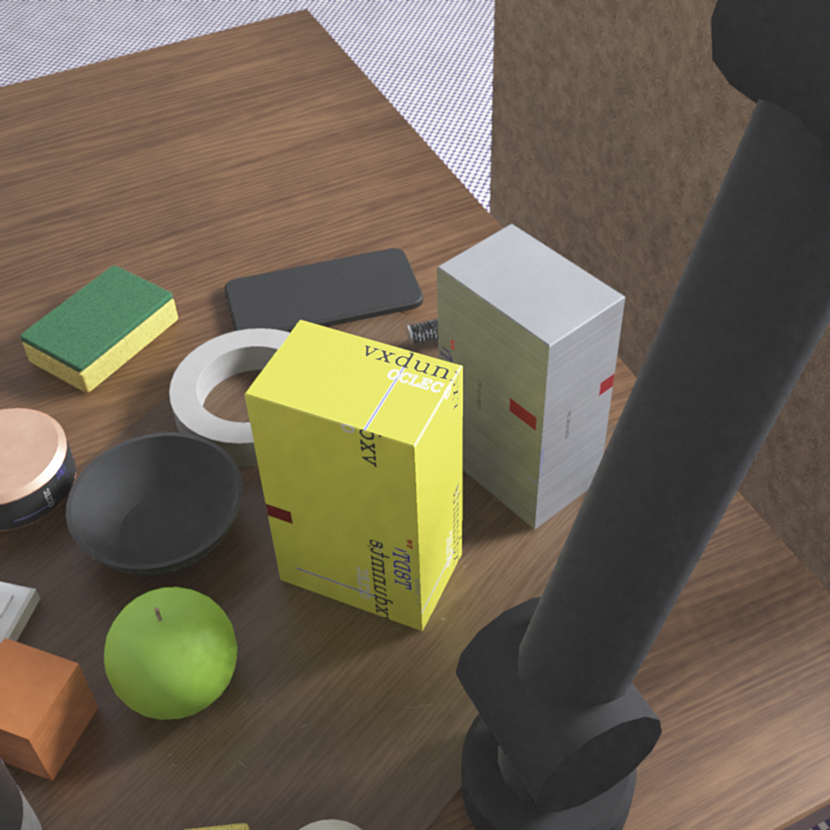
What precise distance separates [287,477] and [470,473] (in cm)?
17.3

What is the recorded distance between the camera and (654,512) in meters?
0.439

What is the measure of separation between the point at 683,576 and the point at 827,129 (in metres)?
0.199

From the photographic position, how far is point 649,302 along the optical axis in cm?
125.4

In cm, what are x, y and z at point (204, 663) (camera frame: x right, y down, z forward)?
(-11.4, 13.4, 61.9)

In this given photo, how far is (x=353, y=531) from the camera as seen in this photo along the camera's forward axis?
2.115 feet

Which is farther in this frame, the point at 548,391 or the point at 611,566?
the point at 548,391

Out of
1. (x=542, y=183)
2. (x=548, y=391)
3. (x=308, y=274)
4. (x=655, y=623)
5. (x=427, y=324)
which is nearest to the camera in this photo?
(x=655, y=623)

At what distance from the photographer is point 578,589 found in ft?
1.569

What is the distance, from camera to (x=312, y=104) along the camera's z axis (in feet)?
3.602

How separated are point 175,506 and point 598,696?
351 millimetres

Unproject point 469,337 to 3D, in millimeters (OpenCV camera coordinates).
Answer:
(32, -46, 682)

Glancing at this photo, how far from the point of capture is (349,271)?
2.987 feet

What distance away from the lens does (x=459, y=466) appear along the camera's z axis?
0.661m

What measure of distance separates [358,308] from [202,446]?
0.189 m

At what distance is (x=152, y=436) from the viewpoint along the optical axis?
75.8 cm

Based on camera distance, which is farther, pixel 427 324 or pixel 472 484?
pixel 427 324
